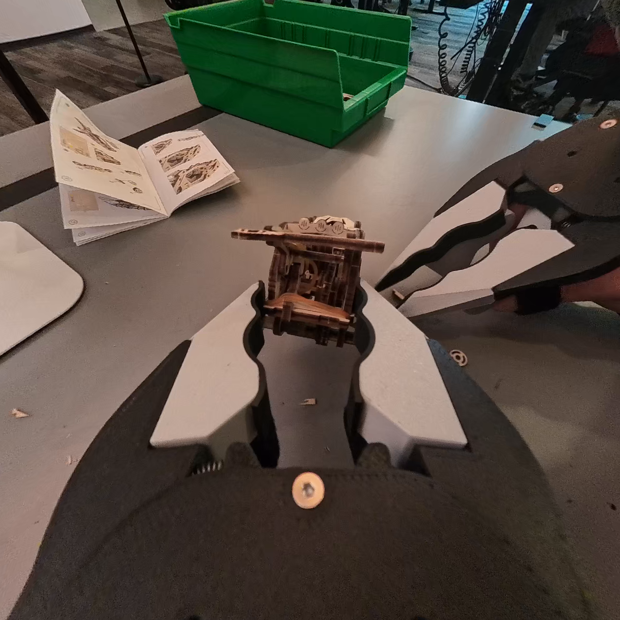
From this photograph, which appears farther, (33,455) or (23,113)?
(23,113)

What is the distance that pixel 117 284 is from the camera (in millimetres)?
229

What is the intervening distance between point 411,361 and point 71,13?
519.9 centimetres

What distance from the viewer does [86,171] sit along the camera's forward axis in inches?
9.54

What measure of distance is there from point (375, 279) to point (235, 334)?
0.563 ft

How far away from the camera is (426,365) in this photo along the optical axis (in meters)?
0.08

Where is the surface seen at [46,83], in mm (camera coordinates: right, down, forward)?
(-2303, -1984, 2274)

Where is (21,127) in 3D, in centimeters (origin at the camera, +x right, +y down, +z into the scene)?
(-200.7, -127.1, 181.0)

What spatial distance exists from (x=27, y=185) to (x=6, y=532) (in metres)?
0.36

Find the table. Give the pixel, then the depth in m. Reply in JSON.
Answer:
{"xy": [151, 302], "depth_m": 0.220}

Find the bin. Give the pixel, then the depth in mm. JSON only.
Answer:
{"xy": [288, 67], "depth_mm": 312}

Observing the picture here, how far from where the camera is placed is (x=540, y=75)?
6.745 ft

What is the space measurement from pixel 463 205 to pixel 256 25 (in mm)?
560

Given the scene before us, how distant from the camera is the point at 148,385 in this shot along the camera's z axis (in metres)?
0.07

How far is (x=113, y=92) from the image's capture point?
2.20m

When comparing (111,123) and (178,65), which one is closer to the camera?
(111,123)

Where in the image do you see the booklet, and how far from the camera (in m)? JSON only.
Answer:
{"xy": [134, 174], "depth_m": 0.297}

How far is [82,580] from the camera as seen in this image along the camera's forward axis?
0.04 m

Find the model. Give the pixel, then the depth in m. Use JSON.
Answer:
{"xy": [310, 278], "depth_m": 0.131}

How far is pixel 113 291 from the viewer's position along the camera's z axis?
0.23 metres

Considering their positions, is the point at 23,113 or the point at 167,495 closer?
the point at 167,495
